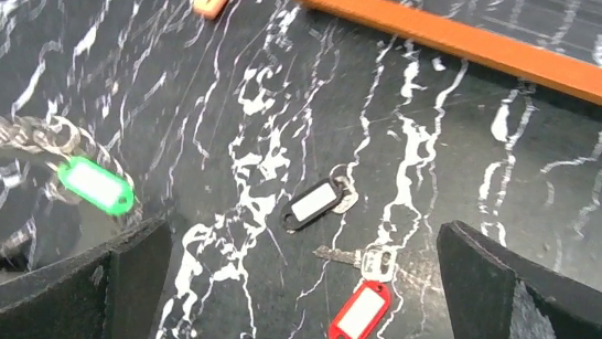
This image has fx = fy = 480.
How far sideways must you move the gripper to be aligned with the green key at [104, 188], in cm?
About 13.4 cm left.
how far forward along the approach axis is the green key at [104, 188] relative to the finger tips
Report lengths in cm.
10.8 cm forward.
